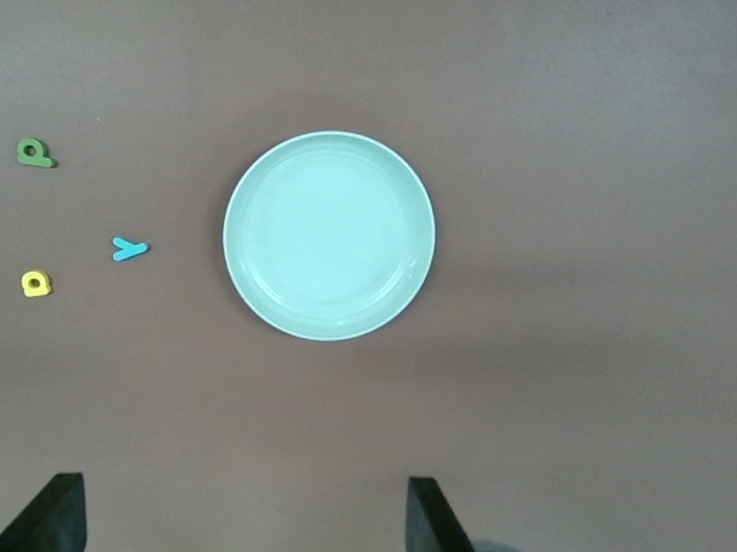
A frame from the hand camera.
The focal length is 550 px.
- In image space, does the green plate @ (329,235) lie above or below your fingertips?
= Above
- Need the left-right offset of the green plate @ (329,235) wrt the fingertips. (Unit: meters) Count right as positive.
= 0.056
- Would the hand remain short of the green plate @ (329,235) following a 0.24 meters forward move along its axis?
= Yep
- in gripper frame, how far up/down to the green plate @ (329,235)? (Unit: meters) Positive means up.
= 0.069
